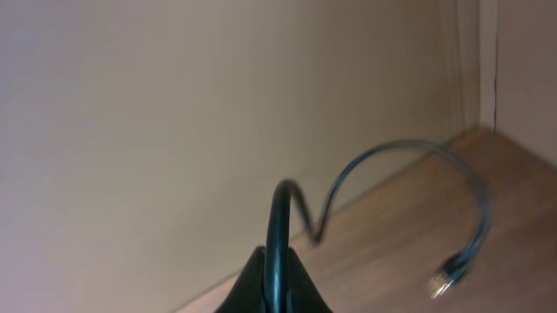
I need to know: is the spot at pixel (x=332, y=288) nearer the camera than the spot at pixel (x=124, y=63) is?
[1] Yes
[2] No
[2]
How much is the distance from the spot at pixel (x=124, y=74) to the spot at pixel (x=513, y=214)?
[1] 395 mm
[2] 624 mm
[2]
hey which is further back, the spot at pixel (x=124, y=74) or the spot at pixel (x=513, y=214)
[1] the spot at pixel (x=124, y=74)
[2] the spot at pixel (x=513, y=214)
[2]
